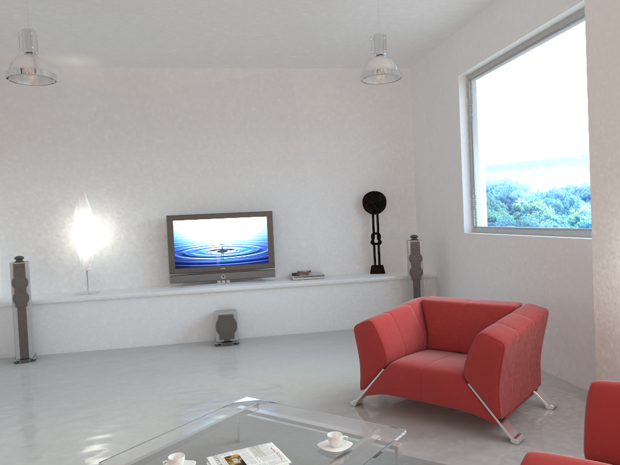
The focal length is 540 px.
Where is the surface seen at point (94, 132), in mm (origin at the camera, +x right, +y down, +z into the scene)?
(-2774, -1288, 6900)

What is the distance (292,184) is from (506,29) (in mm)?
3336

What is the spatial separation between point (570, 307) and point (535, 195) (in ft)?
3.74

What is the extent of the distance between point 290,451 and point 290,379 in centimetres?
218

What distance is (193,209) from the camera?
713cm

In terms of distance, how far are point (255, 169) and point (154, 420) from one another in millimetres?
3976

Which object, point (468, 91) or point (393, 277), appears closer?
point (468, 91)

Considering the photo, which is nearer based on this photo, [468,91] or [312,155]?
[468,91]

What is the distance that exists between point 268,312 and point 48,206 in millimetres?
3113

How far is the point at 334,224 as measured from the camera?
7.46 metres

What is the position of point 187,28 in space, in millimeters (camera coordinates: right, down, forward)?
(-1277, -2139, 5621)

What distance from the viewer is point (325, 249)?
293 inches

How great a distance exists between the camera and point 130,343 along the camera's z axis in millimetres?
6449

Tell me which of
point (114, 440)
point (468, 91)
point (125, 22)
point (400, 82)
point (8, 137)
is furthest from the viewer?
point (400, 82)

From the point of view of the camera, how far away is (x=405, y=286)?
23.1 ft

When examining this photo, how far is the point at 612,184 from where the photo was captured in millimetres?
3570

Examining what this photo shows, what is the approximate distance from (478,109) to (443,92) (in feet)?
2.35

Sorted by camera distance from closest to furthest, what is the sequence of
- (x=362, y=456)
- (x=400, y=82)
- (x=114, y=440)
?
(x=362, y=456), (x=114, y=440), (x=400, y=82)

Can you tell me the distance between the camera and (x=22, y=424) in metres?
4.05

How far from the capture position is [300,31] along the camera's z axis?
5870mm

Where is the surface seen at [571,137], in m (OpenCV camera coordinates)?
(2.17, -0.79, 4.45)

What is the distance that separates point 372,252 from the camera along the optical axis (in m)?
7.56

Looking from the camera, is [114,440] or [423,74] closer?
[114,440]
